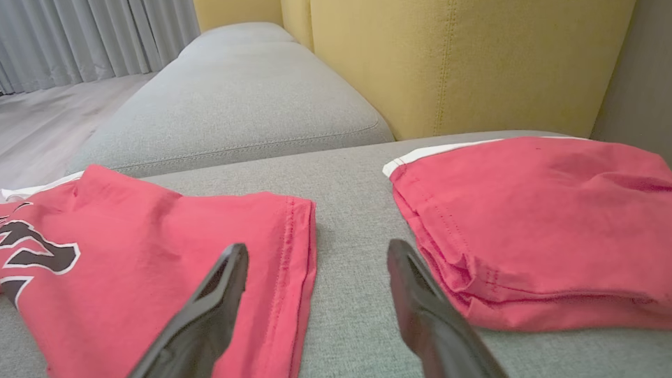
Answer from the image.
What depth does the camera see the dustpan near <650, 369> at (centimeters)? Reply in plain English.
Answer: I don't see the dustpan anywhere in the frame.
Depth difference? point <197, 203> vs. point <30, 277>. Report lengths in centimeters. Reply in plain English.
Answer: 8.9 cm, approximately.
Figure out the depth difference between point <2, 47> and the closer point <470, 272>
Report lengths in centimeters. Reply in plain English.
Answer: About 273.2 cm.
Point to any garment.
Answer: <158, 246>
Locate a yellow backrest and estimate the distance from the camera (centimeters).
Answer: <459, 38>, 49.9 cm
